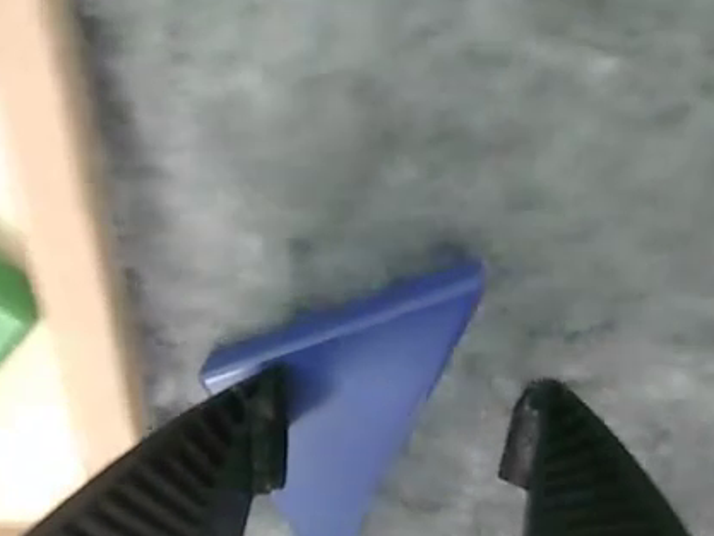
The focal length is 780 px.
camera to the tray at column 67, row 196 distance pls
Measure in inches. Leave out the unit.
4.0

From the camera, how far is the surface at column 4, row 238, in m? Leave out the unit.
0.112

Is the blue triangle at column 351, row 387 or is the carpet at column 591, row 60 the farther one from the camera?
blue triangle

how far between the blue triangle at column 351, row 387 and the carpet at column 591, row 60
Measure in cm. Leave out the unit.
5.8

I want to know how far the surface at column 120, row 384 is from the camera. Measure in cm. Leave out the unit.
11.8

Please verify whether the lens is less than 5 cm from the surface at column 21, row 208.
No

